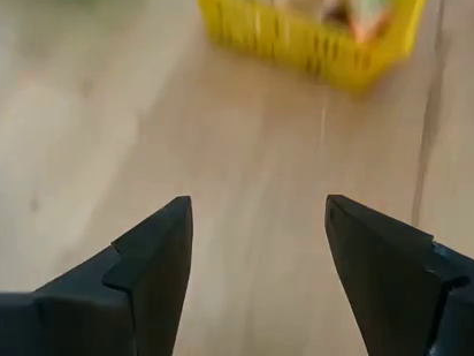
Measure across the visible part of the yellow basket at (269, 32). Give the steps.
True size ≈ 14.4 cm
Opposite edges: (204, 16), (420, 16)
Apparent size = 420 − 204 = 216 px
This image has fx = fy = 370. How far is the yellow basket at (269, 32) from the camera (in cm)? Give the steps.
Depth = focal length × true size / apparent size = 370 × 14.4 / 216 = 24.7 cm
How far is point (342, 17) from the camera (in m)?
0.28
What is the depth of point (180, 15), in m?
0.30
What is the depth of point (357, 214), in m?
0.09
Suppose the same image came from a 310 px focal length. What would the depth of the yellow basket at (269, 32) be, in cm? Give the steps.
Depth = focal length × true size / apparent size = 310 × 14.4 / 216 = 20.7 cm
